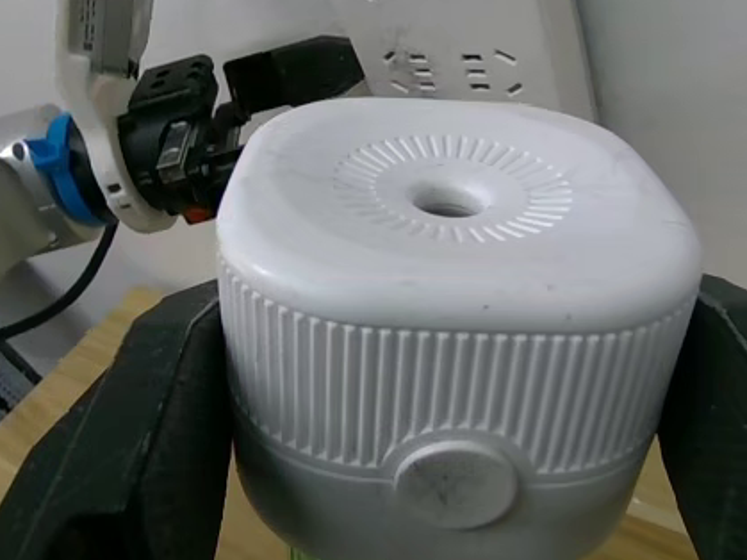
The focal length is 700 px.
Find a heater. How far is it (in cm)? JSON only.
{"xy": [457, 291], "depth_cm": 6.6}
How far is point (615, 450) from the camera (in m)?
0.075
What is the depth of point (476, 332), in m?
0.066
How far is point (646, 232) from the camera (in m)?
0.078
